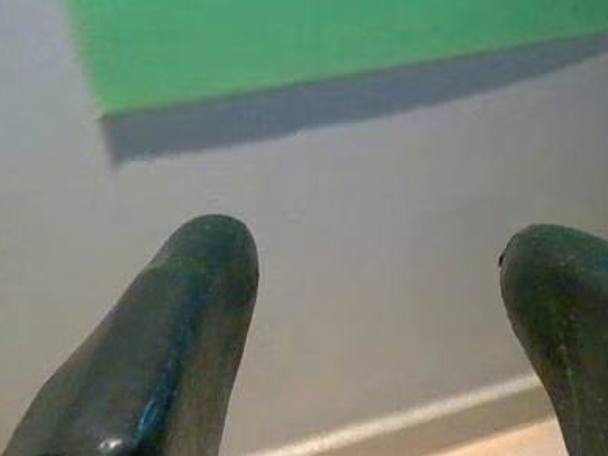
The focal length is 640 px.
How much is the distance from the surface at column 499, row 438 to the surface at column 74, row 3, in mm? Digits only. 789
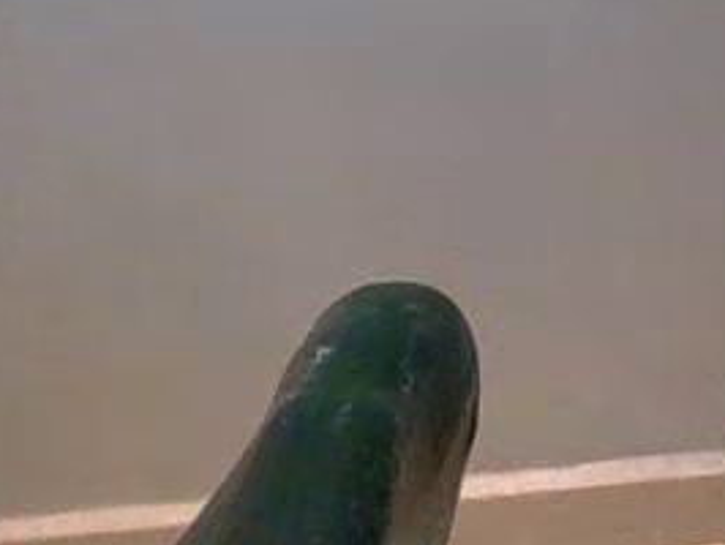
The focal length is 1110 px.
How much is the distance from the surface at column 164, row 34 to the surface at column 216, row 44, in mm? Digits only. 28
